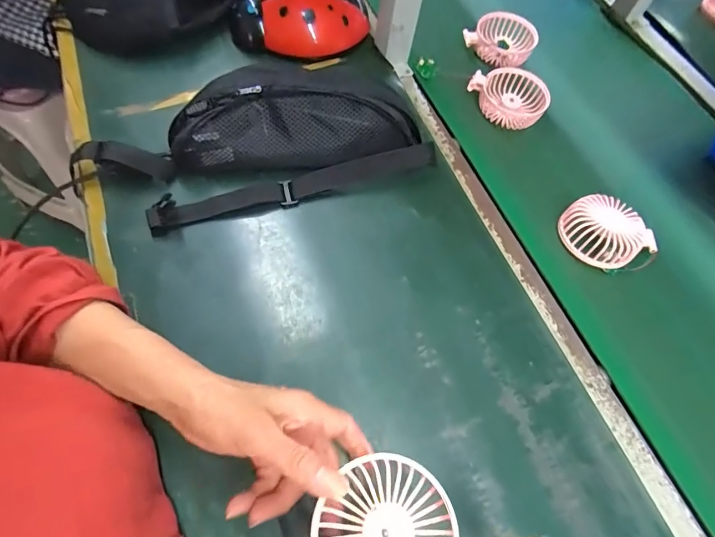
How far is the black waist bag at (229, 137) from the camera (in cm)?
45.7
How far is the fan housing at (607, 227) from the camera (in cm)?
46.1
